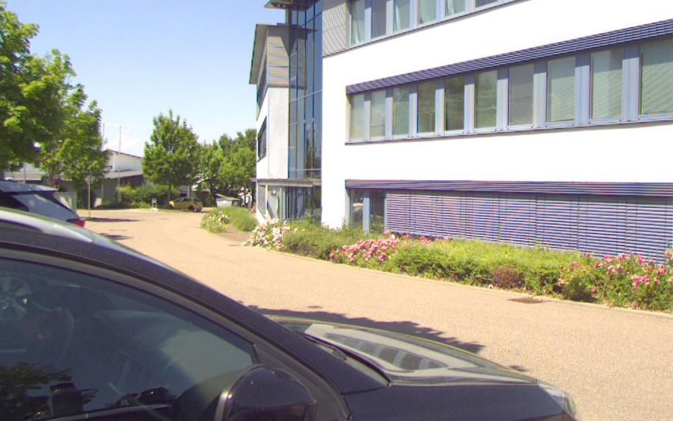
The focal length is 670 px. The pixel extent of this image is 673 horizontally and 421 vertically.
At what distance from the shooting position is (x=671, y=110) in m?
13.6

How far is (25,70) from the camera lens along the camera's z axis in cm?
2419

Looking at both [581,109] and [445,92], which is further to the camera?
[445,92]

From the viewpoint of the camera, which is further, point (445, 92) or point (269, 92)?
point (269, 92)

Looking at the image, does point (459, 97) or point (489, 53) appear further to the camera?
point (459, 97)

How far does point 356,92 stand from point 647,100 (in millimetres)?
11090

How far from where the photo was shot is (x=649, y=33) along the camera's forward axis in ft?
44.9

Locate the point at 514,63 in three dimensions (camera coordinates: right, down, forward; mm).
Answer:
(4647, -3675, 17163)

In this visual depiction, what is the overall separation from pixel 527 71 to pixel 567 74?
1.08 m

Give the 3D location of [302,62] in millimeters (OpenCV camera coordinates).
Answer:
(-1653, -7070, 32860)

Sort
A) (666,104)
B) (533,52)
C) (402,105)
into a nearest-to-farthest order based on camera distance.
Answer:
1. (666,104)
2. (533,52)
3. (402,105)

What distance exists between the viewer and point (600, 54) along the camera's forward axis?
590 inches

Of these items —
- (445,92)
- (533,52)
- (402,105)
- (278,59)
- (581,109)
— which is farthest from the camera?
(278,59)

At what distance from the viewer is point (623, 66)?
1460 cm

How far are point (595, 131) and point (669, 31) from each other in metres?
2.50

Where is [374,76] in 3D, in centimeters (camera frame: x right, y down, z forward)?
(128, -431, 2207)

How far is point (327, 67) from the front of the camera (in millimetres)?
24538

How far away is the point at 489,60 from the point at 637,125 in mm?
4728

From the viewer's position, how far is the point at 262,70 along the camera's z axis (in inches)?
1563

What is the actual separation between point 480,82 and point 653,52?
499 cm

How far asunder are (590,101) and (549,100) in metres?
1.17

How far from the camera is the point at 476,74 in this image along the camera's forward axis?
18.3m

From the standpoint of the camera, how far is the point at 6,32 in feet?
74.0
